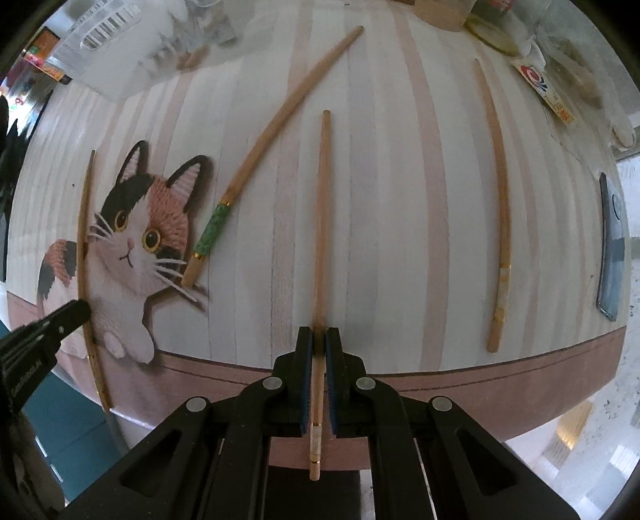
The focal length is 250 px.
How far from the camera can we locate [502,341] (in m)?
0.12

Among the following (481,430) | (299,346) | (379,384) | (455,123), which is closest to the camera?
(481,430)

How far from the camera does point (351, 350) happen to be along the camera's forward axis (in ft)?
0.42

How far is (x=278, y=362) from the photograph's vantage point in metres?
0.10

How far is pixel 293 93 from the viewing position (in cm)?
12.8

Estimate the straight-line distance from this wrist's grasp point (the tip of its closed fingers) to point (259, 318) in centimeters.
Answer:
3.6

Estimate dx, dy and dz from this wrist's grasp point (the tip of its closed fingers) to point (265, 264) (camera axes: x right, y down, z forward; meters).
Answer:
(-0.030, -0.040, 0.001)

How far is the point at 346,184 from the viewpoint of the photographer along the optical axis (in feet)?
0.42

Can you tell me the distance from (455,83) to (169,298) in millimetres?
257

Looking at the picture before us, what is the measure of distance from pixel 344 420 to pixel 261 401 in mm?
25

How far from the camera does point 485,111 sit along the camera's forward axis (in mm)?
126

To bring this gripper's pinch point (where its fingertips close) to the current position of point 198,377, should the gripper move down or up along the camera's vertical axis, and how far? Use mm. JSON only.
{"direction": "down", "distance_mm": 31}

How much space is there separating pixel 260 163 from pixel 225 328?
97 millimetres

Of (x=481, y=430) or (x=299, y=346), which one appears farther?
(x=299, y=346)

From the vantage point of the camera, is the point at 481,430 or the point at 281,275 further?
the point at 281,275

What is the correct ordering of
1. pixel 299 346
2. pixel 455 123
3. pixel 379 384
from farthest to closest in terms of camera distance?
pixel 455 123, pixel 299 346, pixel 379 384

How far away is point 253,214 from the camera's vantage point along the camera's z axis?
0.13 meters

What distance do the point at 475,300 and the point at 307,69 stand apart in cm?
18.9

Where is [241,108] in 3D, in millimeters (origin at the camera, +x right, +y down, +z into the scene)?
(-52, -108, 132)

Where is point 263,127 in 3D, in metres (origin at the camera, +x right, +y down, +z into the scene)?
(-0.035, -0.088, 0.131)

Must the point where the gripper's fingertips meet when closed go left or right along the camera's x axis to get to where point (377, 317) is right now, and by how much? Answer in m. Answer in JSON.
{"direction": "right", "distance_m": 0.030}

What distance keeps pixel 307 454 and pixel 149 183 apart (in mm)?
214

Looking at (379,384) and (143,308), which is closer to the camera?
(379,384)

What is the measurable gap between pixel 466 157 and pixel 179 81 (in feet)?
0.74

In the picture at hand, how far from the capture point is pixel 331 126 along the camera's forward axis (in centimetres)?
12.9

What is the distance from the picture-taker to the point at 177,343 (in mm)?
131

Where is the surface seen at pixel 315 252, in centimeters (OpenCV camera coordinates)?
(-0.2, -0.9, 13.0)
